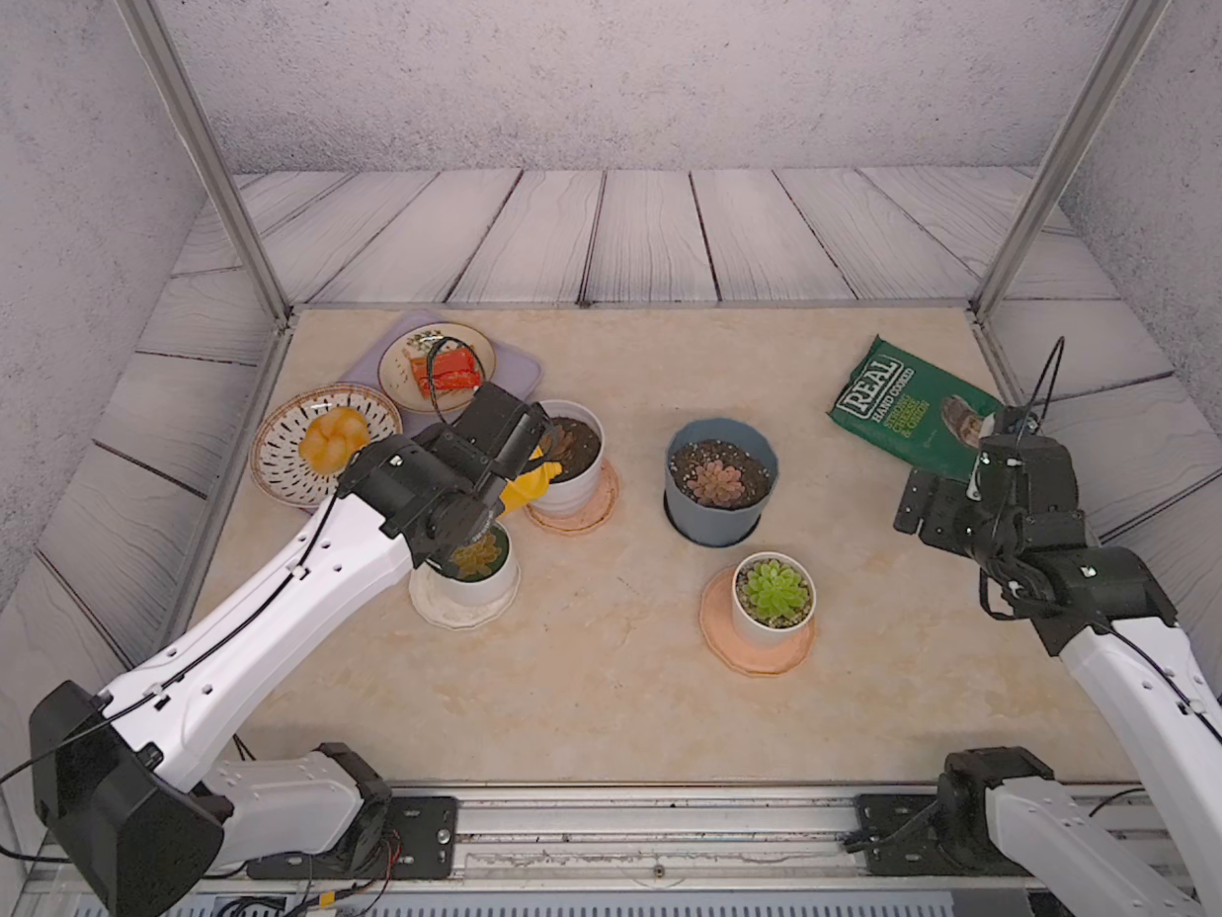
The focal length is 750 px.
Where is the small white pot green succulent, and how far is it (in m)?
(773, 593), 0.799 m
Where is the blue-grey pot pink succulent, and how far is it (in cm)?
(721, 477), 89.8 cm
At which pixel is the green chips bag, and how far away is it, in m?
(931, 413), 1.054 m
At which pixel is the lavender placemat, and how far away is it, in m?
(517, 375), 1.147 m
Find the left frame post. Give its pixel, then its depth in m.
(165, 41), 0.916 m
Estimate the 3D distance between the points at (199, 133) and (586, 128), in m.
0.52
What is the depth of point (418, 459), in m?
0.53
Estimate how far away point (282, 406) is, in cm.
106.2
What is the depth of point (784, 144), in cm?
104.6
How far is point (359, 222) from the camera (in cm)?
115.2
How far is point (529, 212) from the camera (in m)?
1.13
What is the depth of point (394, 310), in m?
1.23
